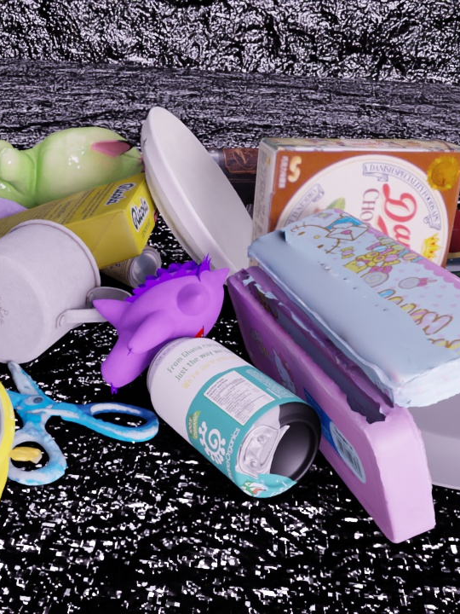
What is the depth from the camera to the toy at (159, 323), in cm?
48.9
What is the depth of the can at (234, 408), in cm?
42.5
